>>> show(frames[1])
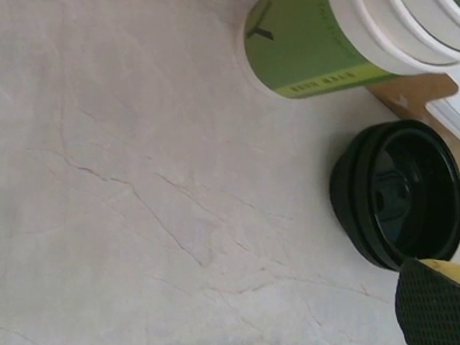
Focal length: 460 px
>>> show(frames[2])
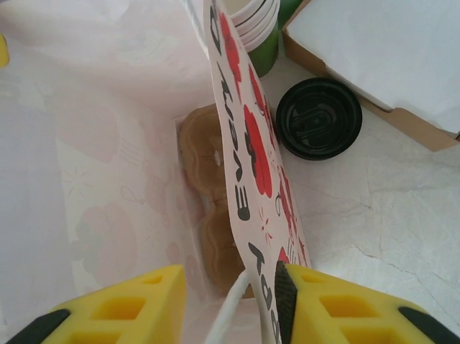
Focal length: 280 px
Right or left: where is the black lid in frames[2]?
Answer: right
